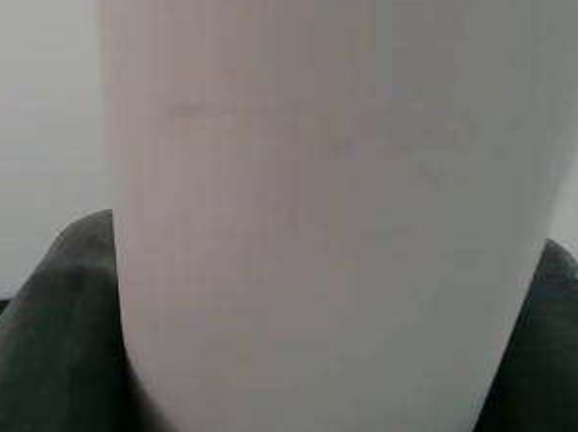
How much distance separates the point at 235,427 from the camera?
0.204 ft

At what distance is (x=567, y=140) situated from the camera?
0.064 metres

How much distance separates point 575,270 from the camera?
7.0 centimetres

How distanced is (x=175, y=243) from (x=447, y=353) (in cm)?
2.2

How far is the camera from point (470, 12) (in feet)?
0.211

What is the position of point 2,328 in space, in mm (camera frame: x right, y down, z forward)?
(-24, 9, 63)

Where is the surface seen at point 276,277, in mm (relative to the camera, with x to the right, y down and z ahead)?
(-1, 4, 56)

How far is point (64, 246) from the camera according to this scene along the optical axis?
71mm

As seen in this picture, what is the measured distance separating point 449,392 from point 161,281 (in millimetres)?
24

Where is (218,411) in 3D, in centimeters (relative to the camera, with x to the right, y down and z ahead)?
(-0.6, 1.5, 6.2)

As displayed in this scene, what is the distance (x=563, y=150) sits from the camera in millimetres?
64

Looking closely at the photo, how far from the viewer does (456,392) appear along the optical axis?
6.3 cm

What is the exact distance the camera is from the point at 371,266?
5.6cm

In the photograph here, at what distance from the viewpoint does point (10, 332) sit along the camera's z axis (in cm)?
6.1
